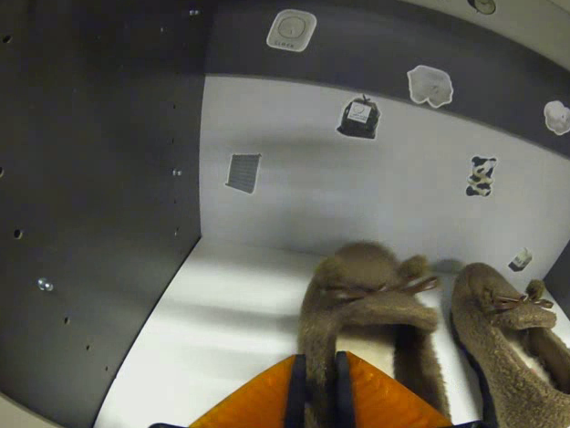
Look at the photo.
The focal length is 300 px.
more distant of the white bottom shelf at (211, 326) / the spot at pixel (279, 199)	The spot at pixel (279, 199)
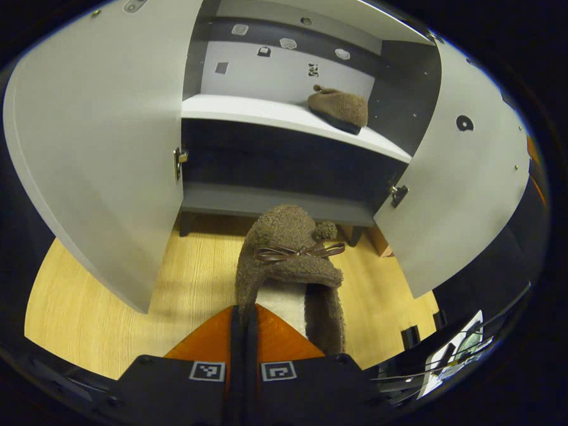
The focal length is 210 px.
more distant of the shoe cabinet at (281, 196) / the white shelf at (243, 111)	The shoe cabinet
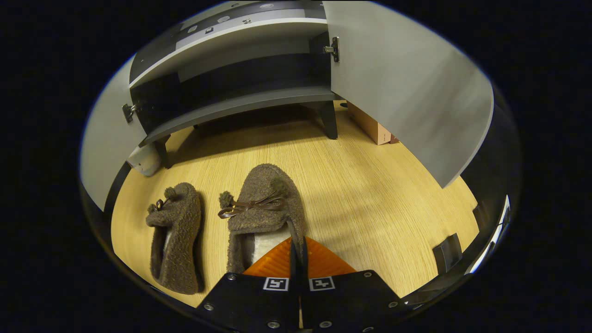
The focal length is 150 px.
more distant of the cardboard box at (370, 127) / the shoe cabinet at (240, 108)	The cardboard box
